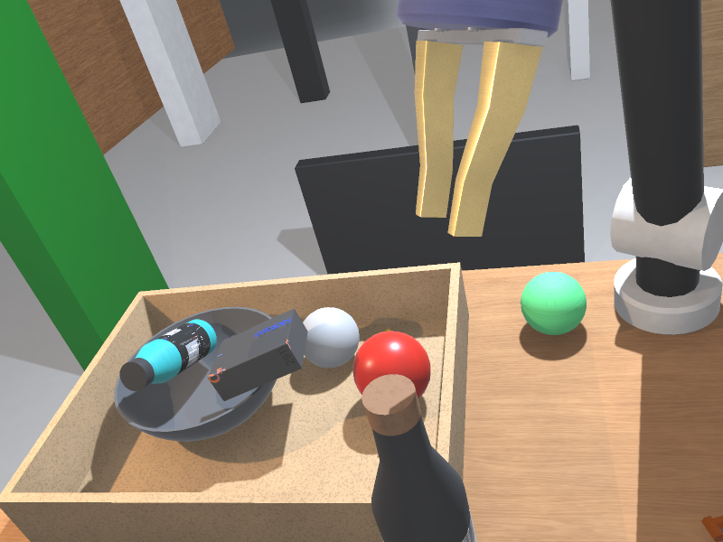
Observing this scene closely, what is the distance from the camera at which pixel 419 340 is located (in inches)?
28.73

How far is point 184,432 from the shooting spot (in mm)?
614

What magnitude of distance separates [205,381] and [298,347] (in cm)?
17.7

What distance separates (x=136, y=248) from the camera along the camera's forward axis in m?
2.311

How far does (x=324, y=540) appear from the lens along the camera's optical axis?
0.528 m

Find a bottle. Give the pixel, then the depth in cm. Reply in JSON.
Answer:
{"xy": [169, 355], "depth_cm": 65.7}

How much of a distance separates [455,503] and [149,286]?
2.146 meters

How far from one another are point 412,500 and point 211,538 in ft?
0.835

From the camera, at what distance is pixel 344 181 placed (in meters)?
2.076

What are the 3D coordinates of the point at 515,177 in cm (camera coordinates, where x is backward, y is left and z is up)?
(-195.8, -46.4, 28.2)

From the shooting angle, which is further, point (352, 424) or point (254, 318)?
point (254, 318)

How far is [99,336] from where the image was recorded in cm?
209.2

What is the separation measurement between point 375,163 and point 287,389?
1390 millimetres

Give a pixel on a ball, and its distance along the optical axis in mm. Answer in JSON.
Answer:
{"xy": [331, 337], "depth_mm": 684}

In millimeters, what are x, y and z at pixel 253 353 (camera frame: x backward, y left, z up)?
(-615, 102, -78)

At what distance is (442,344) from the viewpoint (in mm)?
716

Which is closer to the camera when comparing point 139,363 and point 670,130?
point 670,130

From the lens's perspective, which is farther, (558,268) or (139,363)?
(558,268)

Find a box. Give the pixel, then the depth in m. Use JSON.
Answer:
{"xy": [259, 355], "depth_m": 0.606}

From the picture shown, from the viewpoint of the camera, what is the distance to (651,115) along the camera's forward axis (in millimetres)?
518
